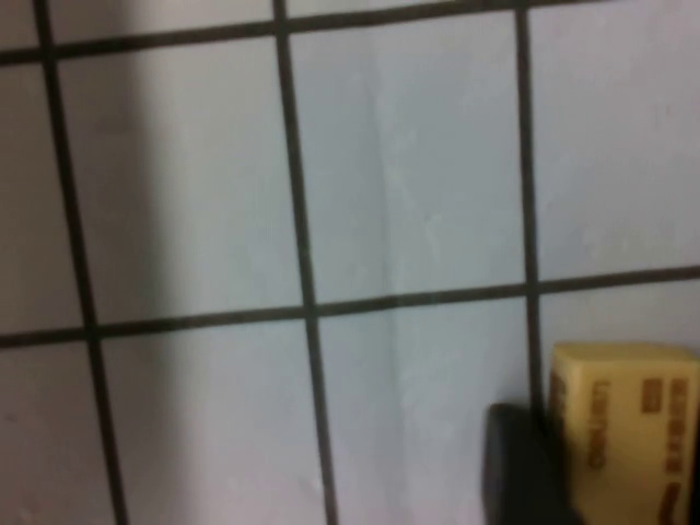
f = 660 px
Query: How much farther from the camera is point (137, 399) than the eraser at (626, 430) in centimeters?
Result: 2.1 cm more distance.
Query: How far is point (58, 196) from me, looking through this camera in centimeters?
Result: Roughly 12.8 cm.
Query: What distance is there between point (493, 259) and the eraser at (626, 430) in centimeters?
Result: Around 3.8 cm.
Query: I need the actual distance from point (137, 399) to point (607, 229), not the on-screen one. Report lengths in centimeters.
Result: Roughly 9.8 cm.
Query: Estimate, in the real 3D scene, the distance from point (696, 74) to point (293, 264). Report lengths in centimeters.
Result: My estimate is 8.2 cm.
Query: the depth at point (493, 259) in centimeters?
Result: I'd estimate 12.8 cm.
